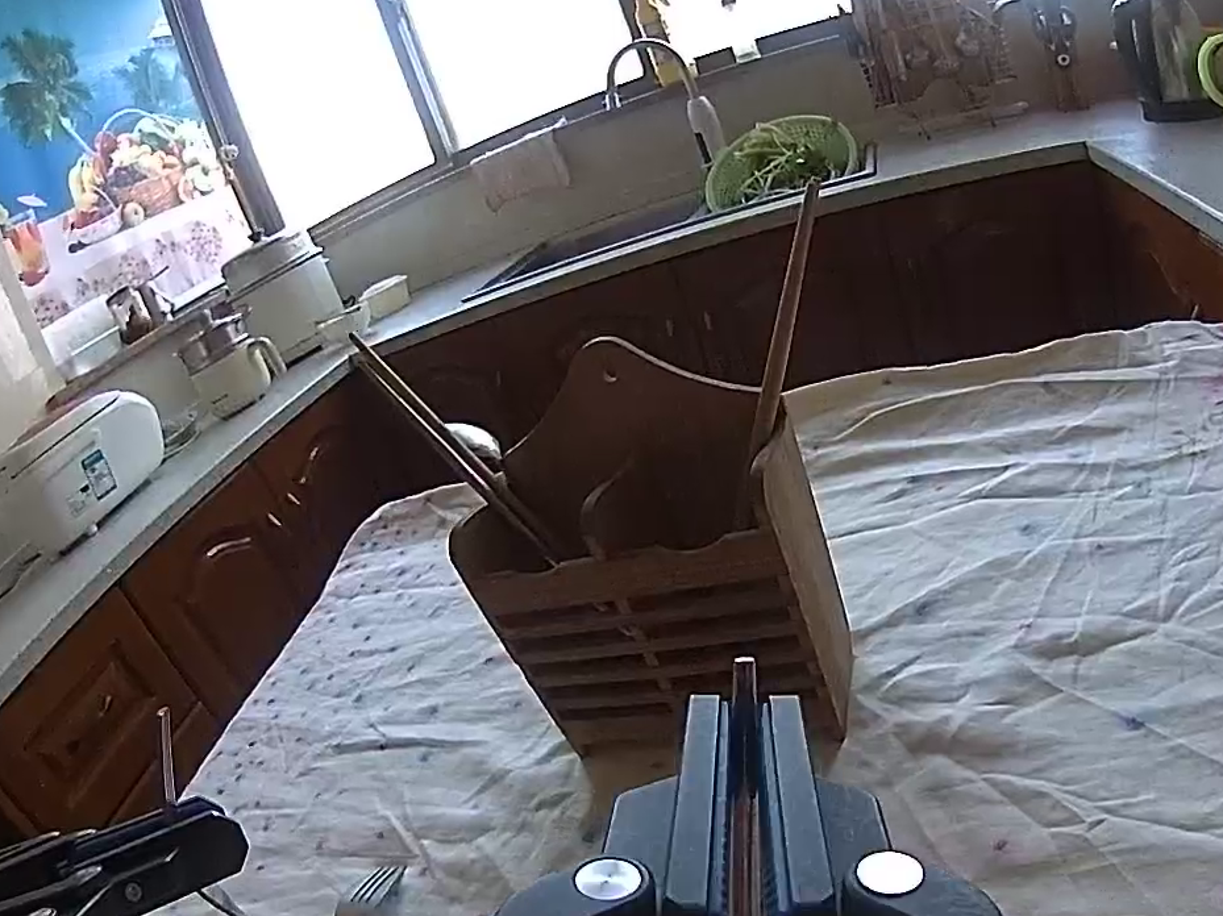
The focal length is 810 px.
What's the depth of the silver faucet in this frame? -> 1.557 m
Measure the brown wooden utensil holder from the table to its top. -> 0.161 m
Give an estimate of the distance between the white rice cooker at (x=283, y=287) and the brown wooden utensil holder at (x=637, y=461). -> 1.717 m
